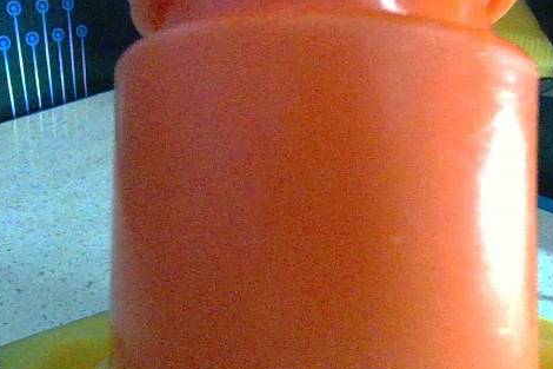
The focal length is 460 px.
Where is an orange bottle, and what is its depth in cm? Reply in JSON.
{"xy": [326, 261], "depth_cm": 4.4}
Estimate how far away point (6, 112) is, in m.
0.57
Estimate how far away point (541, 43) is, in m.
0.10
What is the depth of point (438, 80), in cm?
4.5
